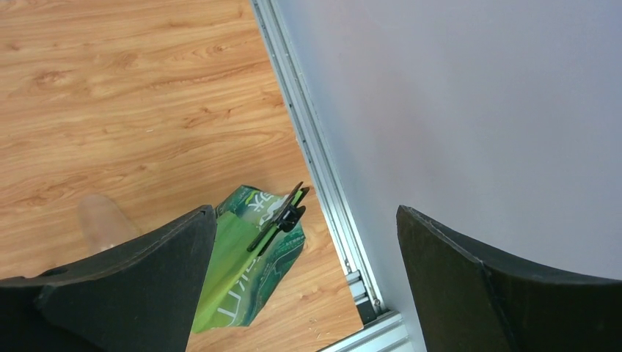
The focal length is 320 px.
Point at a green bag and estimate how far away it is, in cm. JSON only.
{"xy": [247, 271], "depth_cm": 33.6}
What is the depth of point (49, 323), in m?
0.056
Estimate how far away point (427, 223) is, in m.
0.113
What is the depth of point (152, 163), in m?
0.511
